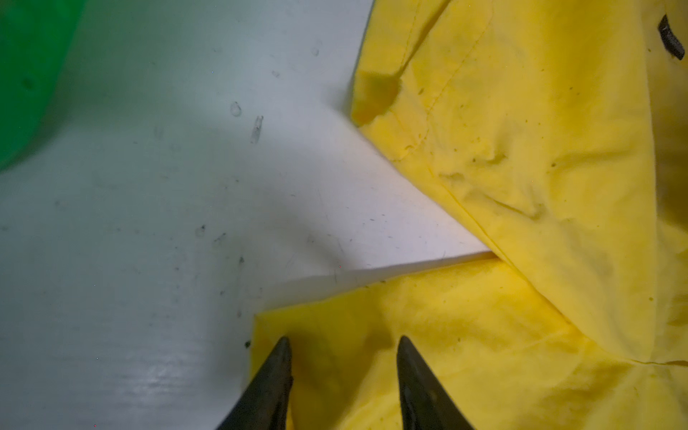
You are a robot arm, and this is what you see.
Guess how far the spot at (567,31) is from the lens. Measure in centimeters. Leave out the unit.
14
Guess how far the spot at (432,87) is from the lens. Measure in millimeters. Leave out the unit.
120
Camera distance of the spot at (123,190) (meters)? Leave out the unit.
0.09
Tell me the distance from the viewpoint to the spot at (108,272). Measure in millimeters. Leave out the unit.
85
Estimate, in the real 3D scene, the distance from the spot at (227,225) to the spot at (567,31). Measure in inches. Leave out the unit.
8
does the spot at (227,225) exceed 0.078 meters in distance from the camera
Yes
